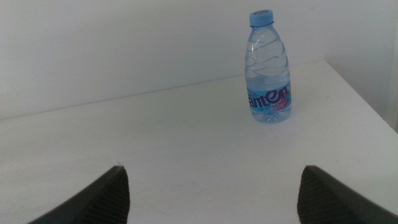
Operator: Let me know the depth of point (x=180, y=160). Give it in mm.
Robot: 411 mm
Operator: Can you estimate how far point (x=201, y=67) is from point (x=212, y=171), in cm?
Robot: 30.8 cm
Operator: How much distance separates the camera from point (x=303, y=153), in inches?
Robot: 14.4 in
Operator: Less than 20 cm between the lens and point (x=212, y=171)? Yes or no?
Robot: No
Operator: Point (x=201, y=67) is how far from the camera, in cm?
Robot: 62.8 cm
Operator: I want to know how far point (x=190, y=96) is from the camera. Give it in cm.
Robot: 58.3 cm
